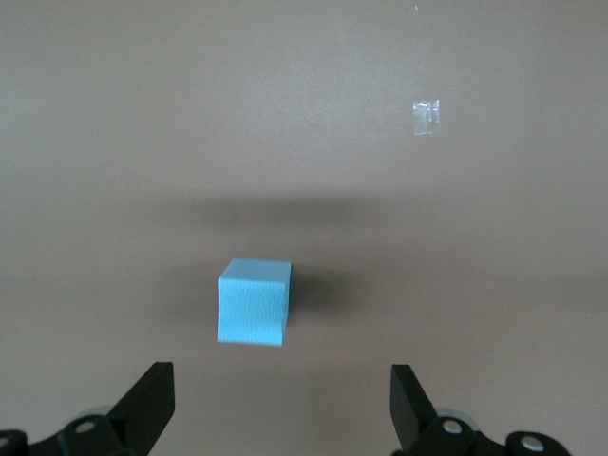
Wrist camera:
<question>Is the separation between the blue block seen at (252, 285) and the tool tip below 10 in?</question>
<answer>Yes</answer>
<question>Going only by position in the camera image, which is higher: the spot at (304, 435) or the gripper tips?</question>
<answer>The gripper tips</answer>
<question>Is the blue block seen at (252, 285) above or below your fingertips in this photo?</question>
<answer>Above</answer>
